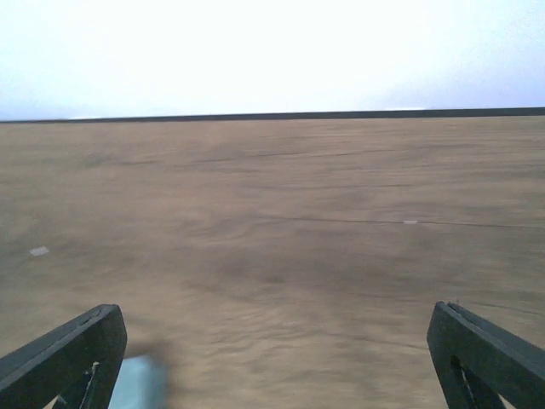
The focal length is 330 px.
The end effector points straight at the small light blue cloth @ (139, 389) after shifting 10 centimeters left and 16 centimeters down.
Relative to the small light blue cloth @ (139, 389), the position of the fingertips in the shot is higher.
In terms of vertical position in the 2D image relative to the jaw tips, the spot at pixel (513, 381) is further down.
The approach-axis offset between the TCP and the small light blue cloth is 9 centimeters.
